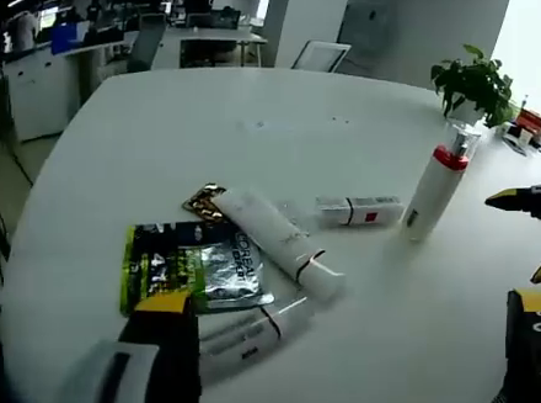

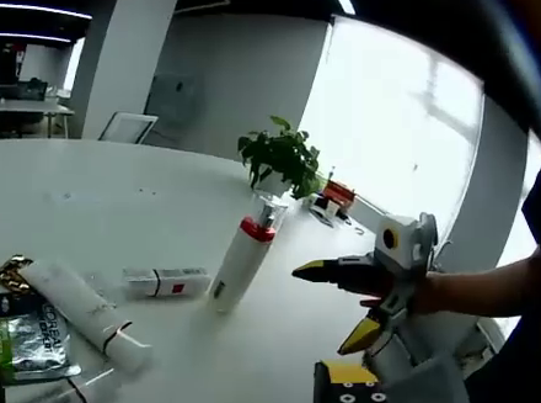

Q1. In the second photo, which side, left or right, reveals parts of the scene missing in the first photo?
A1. right

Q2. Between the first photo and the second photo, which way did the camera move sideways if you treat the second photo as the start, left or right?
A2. left

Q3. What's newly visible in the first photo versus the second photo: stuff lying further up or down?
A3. down

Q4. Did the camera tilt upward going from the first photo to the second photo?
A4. yes

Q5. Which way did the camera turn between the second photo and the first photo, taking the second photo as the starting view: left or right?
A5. left

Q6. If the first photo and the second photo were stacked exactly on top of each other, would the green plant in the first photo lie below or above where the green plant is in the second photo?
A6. above

